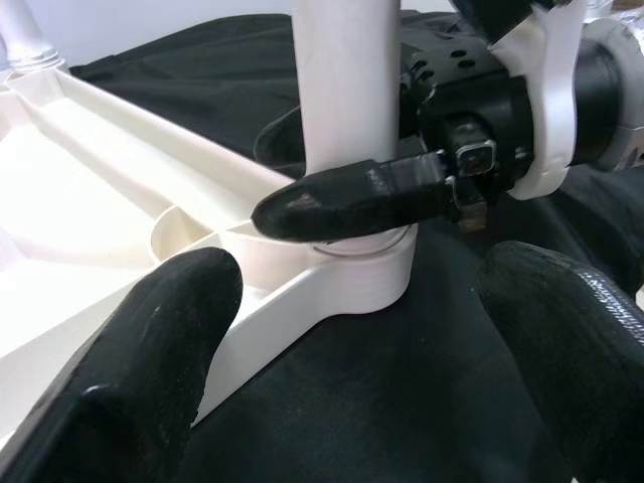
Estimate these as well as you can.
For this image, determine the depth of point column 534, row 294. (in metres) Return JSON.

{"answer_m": 0.069}

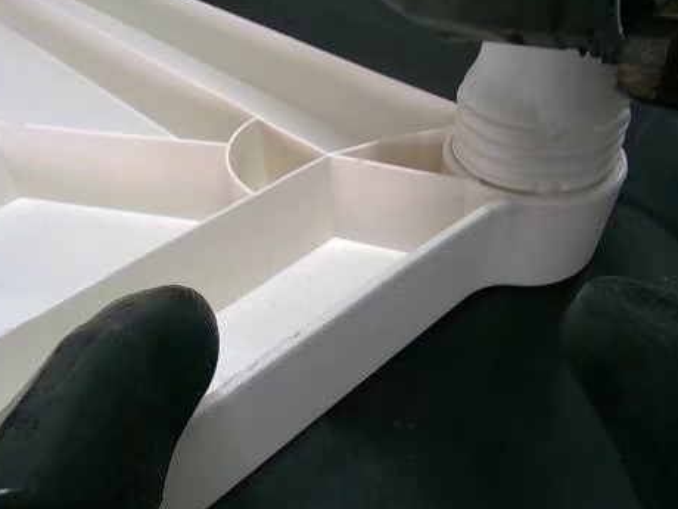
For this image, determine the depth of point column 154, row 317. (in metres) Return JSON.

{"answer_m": 0.072}

